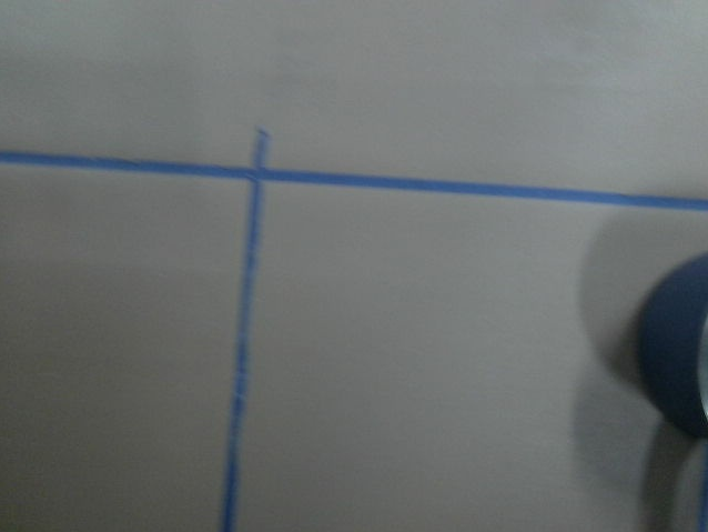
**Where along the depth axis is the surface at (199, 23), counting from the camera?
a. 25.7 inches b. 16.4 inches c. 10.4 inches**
b.

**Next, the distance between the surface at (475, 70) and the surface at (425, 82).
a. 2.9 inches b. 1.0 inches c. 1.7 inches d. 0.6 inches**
c.

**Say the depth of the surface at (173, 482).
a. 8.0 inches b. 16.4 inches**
b.

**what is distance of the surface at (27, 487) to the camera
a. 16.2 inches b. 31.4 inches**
a.

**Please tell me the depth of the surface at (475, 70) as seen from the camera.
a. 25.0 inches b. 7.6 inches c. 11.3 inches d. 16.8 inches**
d.

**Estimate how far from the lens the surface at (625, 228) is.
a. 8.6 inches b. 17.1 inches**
b.

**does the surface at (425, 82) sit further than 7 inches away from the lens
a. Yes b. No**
a.

